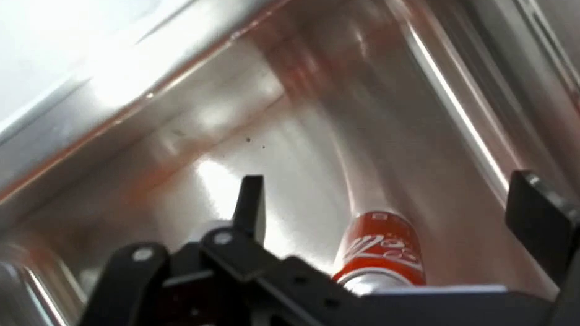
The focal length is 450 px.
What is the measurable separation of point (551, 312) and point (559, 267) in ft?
0.193

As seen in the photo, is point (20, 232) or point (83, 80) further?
point (20, 232)

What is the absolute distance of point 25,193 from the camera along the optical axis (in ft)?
0.842

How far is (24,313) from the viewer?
29.2 cm

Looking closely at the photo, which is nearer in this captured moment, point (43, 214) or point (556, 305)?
point (556, 305)

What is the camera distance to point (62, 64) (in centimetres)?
24.0

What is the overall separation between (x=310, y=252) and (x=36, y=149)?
0.161 meters

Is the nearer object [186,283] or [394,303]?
[394,303]

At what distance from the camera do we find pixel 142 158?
26.6 centimetres

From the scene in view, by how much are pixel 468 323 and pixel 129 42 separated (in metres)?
0.203

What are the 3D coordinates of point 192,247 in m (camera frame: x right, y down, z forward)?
(-0.026, 0.022, 0.122)

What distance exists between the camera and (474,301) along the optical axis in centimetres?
9.5

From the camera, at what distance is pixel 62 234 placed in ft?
0.962

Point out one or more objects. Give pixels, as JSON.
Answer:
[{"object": "red can", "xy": [383, 246]}]

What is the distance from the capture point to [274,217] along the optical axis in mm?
272

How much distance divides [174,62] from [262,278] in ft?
0.507

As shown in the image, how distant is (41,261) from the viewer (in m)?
0.294

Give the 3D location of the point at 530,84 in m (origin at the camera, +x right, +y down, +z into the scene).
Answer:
(0.108, -0.035, 0.199)
